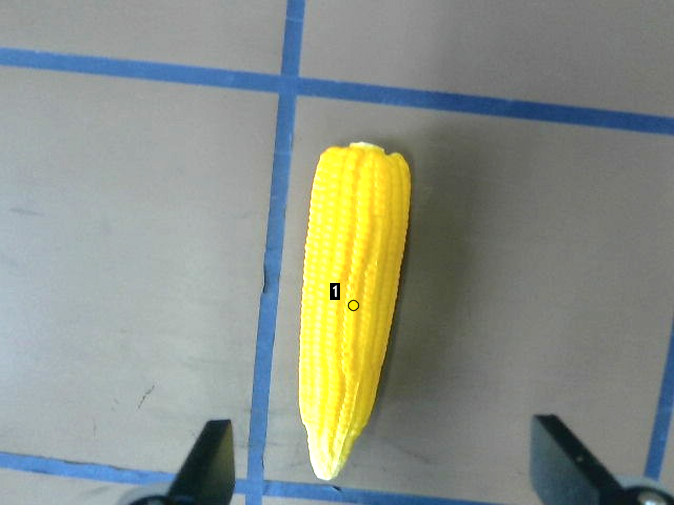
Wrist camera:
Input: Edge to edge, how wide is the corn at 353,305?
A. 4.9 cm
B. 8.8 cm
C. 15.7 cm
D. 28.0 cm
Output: A. 4.9 cm
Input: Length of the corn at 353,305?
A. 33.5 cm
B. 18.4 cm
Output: B. 18.4 cm
